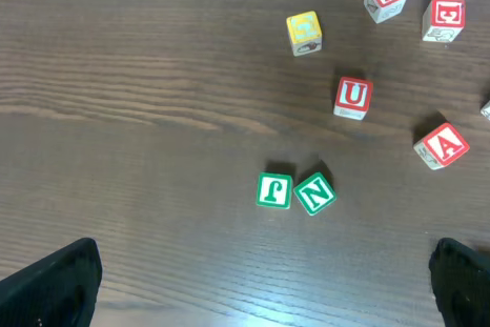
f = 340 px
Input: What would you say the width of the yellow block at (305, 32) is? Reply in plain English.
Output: The physical width of the yellow block at (305, 32) comes out to 2.9 cm.
